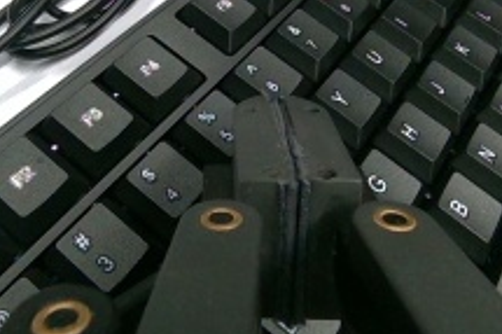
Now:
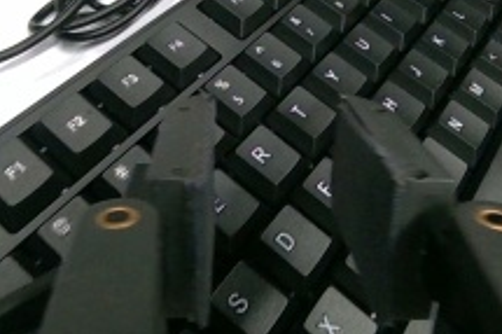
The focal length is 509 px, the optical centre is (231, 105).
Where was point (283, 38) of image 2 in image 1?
[280, 53]
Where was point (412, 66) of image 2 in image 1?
[433, 83]
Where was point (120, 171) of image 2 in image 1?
[79, 239]
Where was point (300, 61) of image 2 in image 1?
[300, 82]
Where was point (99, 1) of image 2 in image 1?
[60, 7]
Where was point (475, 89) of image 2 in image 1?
out of view
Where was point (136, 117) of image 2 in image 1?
[100, 164]
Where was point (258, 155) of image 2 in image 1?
hidden
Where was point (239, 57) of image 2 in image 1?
[226, 79]
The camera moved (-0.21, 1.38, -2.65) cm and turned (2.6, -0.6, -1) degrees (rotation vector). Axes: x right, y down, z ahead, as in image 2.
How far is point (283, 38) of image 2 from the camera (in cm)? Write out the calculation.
In image 1: (280, 53)
Lens distortion: small
Without the rotation = (280, 53) rotated by (-2.6, 0.6, 1) degrees = (286, 77)
Shift in y = 77 − 38 = 39 px
Pixels from centre = 77 − 105 = -28 px
Depth = (focal length × move down − pixels from centre × move ahead) ÷ shift = (509 × 1.38 − (-28) × (-2.65)) ÷ 39 = (702.42 − 74.2) ÷ 39 = 628.22 ÷ 39 = 16.1 cm
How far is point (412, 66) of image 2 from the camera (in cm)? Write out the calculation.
In image 1: (433, 83)
Lens distortion: small
Without the rotation = (433, 83) rotated by (-2.6, 0.6, 1) degrees = (439, 110)
Shift in y = 110 − 66 = 44 px
Pixels from centre = 110 − 105 = 5 px
Depth = (focal length × move down − pixels from centre × move ahead) ÷ shift = (509 × 1.38 − 5 × (-2.65)) ÷ 44 = (702.42 − (-13.25)) ÷ 44 = 715.67 ÷ 44 = 16.3 cm
